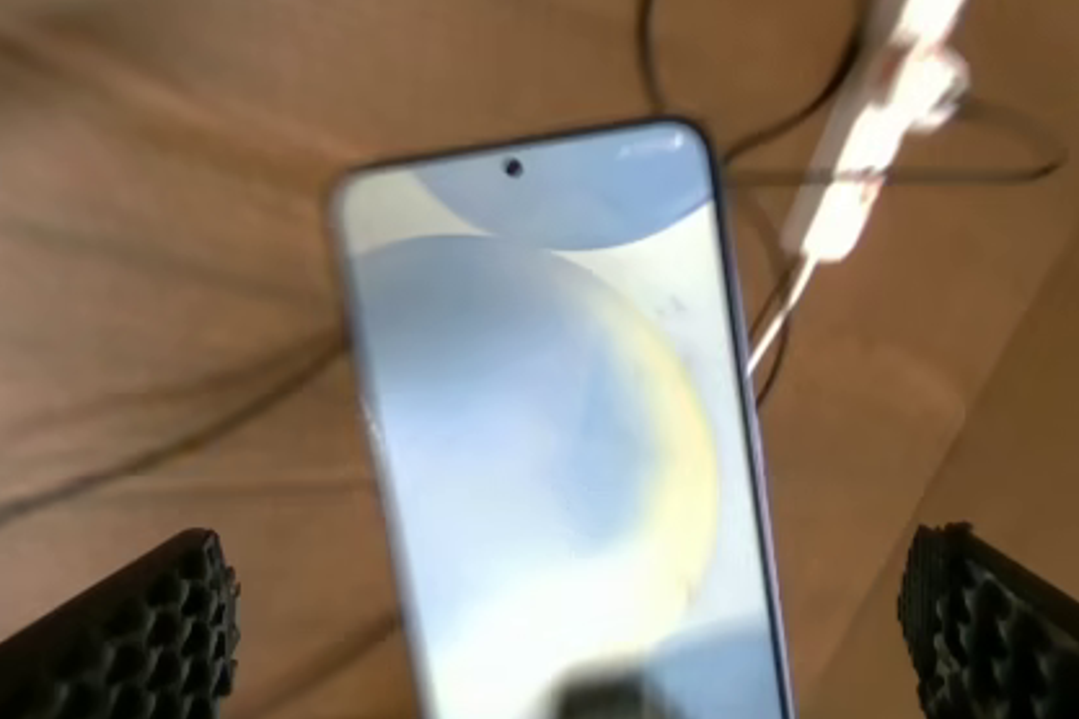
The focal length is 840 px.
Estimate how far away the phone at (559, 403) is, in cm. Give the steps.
Physical size ≈ 10.8 cm
Edges: (516, 143), (605, 677)
Apparent size = sqrt((605 - 516)^2 + (677 - 143)^2) = 541 px
Depth = focal length * physical size / apparent size = 840 * 10.8 / 541 = 16.8 cm
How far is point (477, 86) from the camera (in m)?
0.414
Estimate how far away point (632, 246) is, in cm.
15.7
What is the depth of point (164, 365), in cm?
38.0
